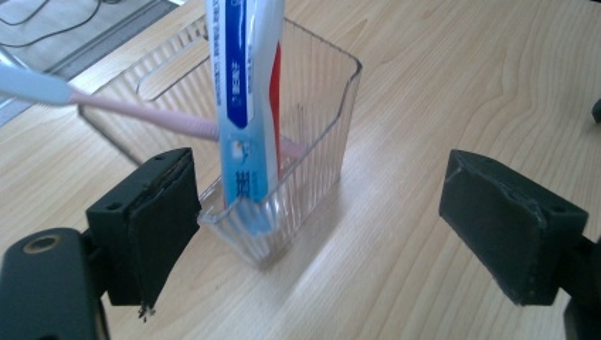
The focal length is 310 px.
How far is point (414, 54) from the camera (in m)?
0.310
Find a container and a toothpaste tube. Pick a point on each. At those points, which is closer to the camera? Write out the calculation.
Container: at (309, 125), depth ≈ 23.2 cm
Toothpaste tube: at (244, 21), depth ≈ 13.9 cm
Comparison: 13.9 < 23.2
Closer to the camera: toothpaste tube
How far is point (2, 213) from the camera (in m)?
0.246
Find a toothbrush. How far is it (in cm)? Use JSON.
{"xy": [26, 84], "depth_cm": 12.2}
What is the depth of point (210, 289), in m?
0.205
